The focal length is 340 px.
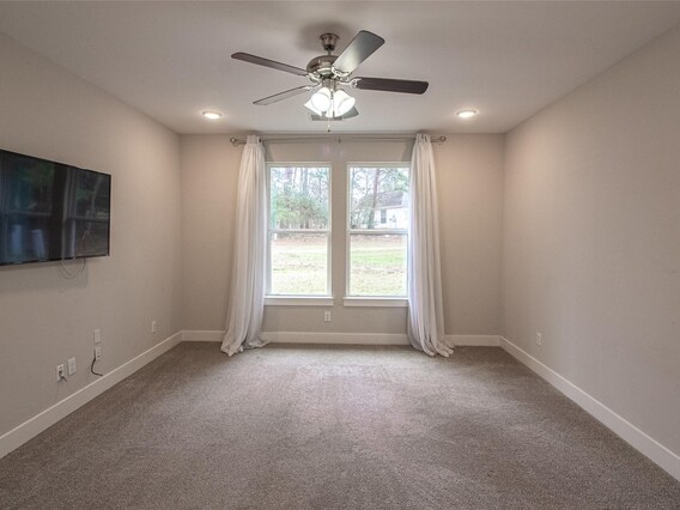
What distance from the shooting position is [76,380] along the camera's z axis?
8.60 feet

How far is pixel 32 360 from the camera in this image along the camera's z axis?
7.46 feet

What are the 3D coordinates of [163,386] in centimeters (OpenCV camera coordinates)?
(-154, 115, 302)

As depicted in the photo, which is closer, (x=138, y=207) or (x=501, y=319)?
(x=138, y=207)

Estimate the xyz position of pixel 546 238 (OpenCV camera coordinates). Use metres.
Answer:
(1.90, -0.15, 3.14)

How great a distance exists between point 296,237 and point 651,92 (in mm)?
3367

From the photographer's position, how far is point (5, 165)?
1.97m

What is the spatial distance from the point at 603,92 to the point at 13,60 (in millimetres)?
3880

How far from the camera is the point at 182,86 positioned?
278cm

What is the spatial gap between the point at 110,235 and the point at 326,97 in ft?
7.28

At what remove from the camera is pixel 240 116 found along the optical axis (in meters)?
3.50

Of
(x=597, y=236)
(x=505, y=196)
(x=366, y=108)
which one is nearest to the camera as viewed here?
(x=597, y=236)

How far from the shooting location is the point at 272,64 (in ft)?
6.09

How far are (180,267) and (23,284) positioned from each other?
200 centimetres

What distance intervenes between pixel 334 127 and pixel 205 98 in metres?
1.38

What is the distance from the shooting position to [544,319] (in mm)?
3177

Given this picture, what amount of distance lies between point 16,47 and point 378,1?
222cm

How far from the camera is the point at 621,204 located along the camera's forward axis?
2265mm

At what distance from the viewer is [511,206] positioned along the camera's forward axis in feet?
12.6

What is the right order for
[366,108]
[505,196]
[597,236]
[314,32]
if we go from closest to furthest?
[314,32]
[597,236]
[366,108]
[505,196]

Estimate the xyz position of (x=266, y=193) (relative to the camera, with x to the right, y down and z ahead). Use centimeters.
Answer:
(-88, -74, 413)

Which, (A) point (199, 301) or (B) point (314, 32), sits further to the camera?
(A) point (199, 301)
